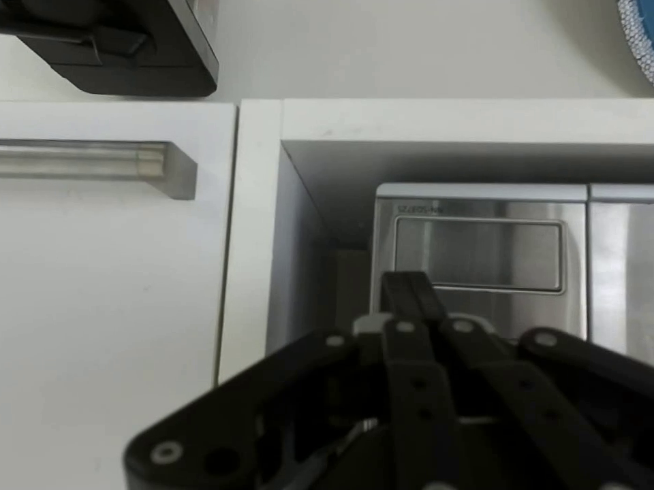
The distance from the camera to the spot at (x=23, y=145) is 189 millimeters.
Seen from the camera, of the spot at (x=82, y=293) and the spot at (x=509, y=374) the further one is the spot at (x=82, y=293).
From the lens, the spot at (x=582, y=248) is about 207 millimeters away.
The estimated distance from the spot at (x=82, y=293) to the spot at (x=458, y=434) is 183 millimeters.
The Euclidean distance from the spot at (x=23, y=145) to the spot at (x=509, y=374) measures 188 millimeters.
Comparing the spot at (x=415, y=248) with the spot at (x=215, y=444), the nearer to the camera is the spot at (x=215, y=444).
